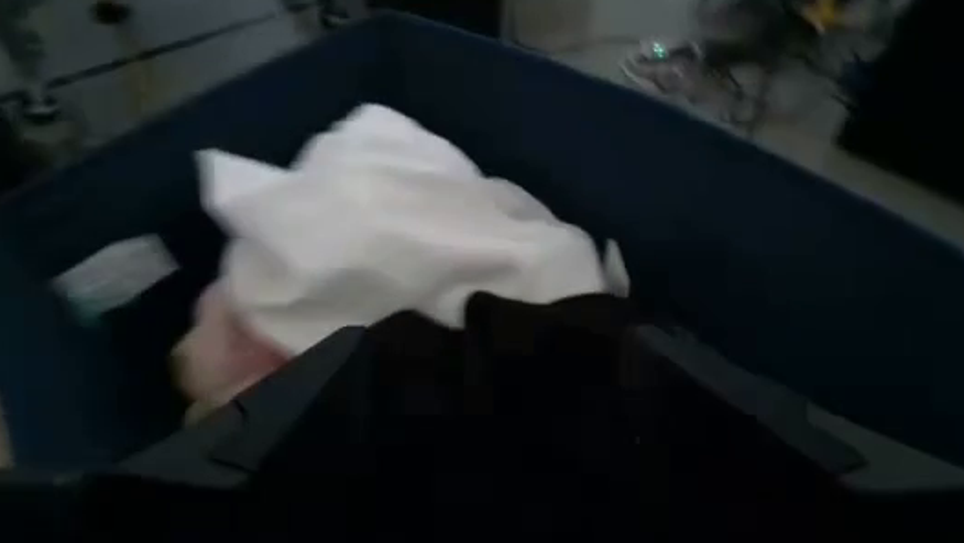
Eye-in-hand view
The white cloth at pixel x=380, y=233 or the bin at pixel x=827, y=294: which one is nearer the fingertips? the white cloth
Tell me the distance between the camera and the pink garment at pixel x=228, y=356. 11.1 in
How much do the fingers need to go left or right to get in line with the pink garment? left by 4.3 in
